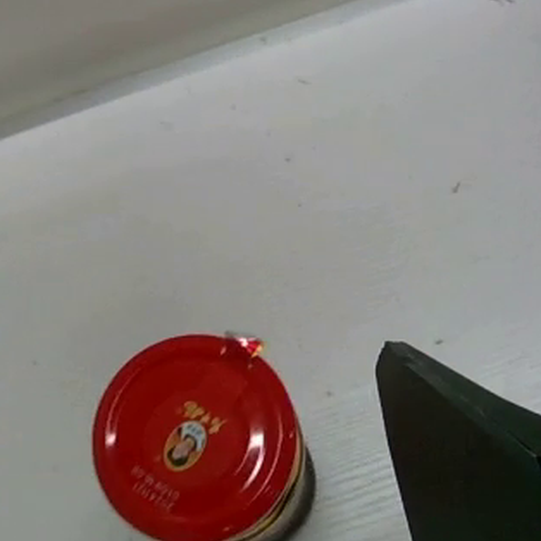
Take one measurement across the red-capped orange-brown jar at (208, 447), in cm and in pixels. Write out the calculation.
Real span ≈ 6.4 cm
Opposite edges: (102, 485), (296, 416)
Span in the image = √((296 - 102)² + (485 - 416)²) = 206 px
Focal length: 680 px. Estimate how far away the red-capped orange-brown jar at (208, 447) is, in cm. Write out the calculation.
Depth = focal length × real span / span in the image = 680 × 6.4 / 206 = 21.1 cm
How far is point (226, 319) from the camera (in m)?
0.372
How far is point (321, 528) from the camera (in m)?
0.318
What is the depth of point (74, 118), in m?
0.454
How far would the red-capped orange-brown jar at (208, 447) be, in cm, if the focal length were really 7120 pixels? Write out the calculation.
Depth = focal length × real span / span in the image = 7120 × 6.4 / 206 = 221.2 cm
